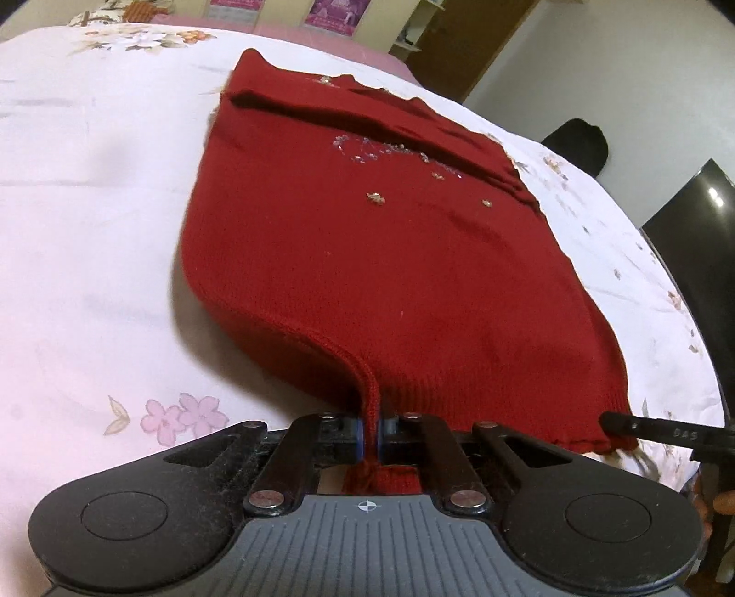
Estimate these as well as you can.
Seen from the camera, the dark chair at (x=579, y=142) lies further off than the small red knit sweater at (x=367, y=256) by about 171 centimeters.
Depth comparison of the floral bedsheet at (x=92, y=206) and the surface at (x=232, y=152): the farther is the surface at (x=232, y=152).
The depth of the surface at (x=115, y=396) is 12 centimeters.
Comparing the surface at (x=296, y=187) with the surface at (x=627, y=347), the nearer to the camera is the surface at (x=296, y=187).
A string stretched from the dark chair at (x=579, y=142) to the surface at (x=321, y=352) would measure 274 centimeters.
The image puts the surface at (x=285, y=508) at a depth of 6 centimeters.
